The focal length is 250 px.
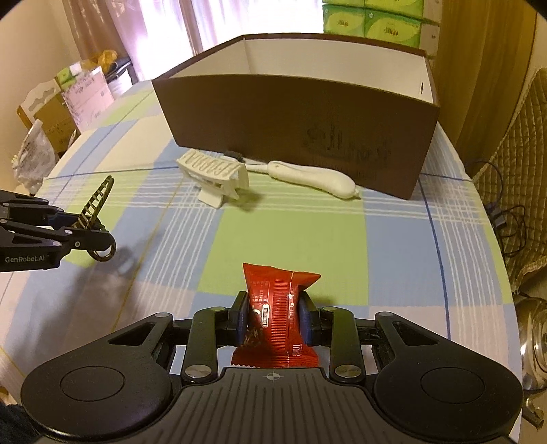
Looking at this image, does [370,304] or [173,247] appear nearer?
[370,304]

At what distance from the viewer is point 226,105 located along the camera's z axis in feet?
0.852

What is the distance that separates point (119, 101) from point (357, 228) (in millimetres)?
739

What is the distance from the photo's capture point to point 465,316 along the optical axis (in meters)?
0.170

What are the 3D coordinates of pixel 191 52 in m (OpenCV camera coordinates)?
(-0.483, -1.114, 1.187)

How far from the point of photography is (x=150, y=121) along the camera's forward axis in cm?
44.3

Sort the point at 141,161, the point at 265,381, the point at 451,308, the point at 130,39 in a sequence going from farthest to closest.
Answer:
the point at 130,39 → the point at 141,161 → the point at 451,308 → the point at 265,381

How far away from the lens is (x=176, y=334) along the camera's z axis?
8.7cm

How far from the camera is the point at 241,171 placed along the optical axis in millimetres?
245

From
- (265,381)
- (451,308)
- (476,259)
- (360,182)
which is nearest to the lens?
(265,381)

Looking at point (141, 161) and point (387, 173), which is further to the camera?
point (141, 161)

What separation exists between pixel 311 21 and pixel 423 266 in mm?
1464

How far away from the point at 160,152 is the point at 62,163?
12.45 inches

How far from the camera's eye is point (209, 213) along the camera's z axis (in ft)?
0.902

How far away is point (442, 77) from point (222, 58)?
23.68 inches

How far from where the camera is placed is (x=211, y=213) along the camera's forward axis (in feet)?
0.897

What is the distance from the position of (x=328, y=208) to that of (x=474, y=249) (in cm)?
16.7

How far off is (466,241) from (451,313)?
3.44 inches

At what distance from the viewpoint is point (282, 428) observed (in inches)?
1.58

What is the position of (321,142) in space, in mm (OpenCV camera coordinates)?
(51, -98, 249)

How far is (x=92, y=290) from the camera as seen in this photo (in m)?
0.229

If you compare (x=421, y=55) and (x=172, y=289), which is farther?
(x=421, y=55)

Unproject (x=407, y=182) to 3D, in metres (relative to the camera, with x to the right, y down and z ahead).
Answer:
(0.140, -0.056, 0.235)
